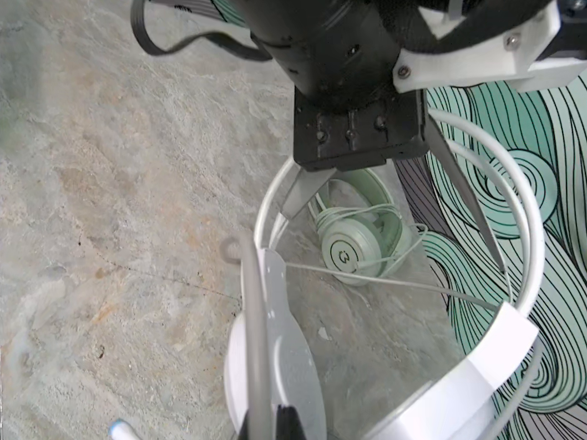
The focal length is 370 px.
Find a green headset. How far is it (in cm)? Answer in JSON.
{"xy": [367, 237], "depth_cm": 54.8}
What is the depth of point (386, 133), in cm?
18.2
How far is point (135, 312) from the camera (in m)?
0.442
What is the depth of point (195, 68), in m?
0.636
